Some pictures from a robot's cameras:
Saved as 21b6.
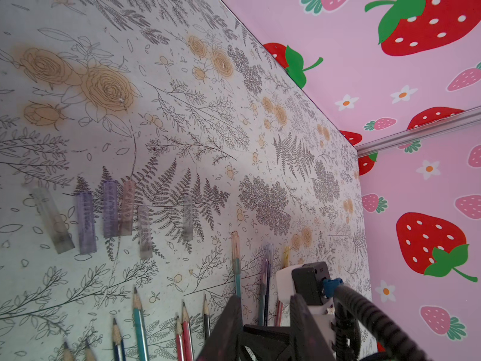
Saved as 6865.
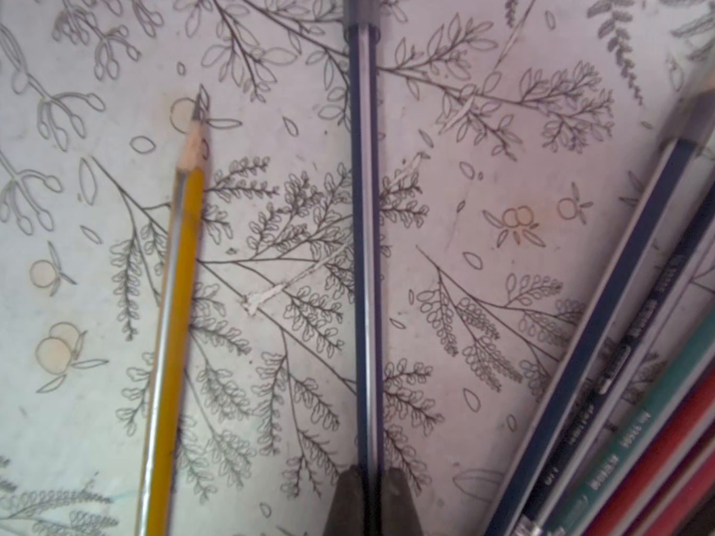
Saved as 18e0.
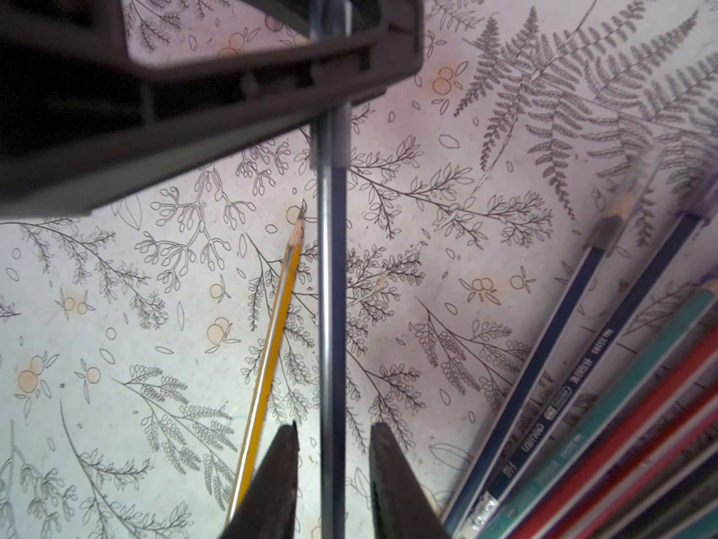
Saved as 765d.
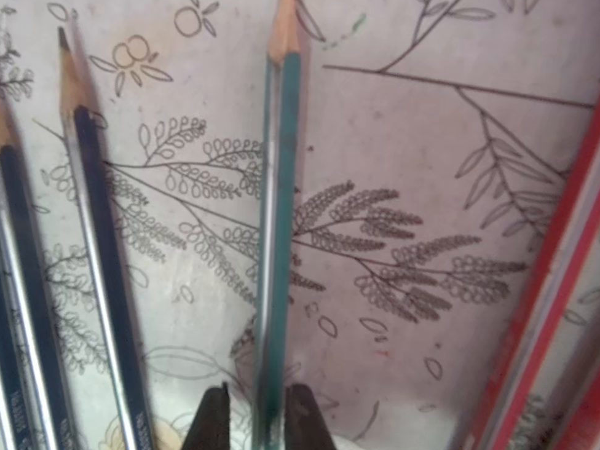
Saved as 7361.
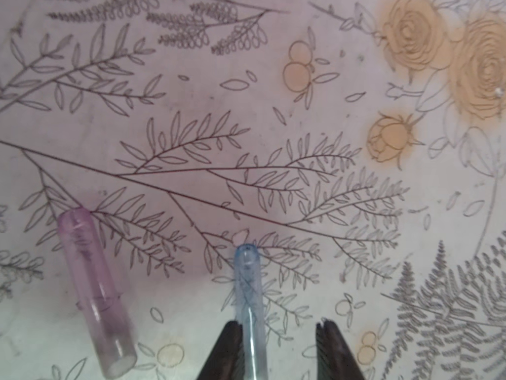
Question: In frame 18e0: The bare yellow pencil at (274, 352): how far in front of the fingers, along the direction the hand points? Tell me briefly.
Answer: Looks like 5.3 cm.

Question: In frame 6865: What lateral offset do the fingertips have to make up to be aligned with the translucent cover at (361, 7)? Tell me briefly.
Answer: Around 0.3 cm left.

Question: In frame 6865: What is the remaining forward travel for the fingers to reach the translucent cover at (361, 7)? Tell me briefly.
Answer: 5.3 cm more.

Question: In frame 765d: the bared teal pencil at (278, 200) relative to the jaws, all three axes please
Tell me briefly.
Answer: Roughly 0.4 cm right, 4.4 cm up and 1.6 cm forward.

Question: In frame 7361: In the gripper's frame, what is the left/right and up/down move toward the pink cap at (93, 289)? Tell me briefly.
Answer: Move 5.5 cm left and 1.0 cm up.

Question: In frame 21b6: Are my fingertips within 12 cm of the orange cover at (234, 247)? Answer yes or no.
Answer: No

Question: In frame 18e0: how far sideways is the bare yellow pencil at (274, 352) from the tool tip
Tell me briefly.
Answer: 2.8 cm left.

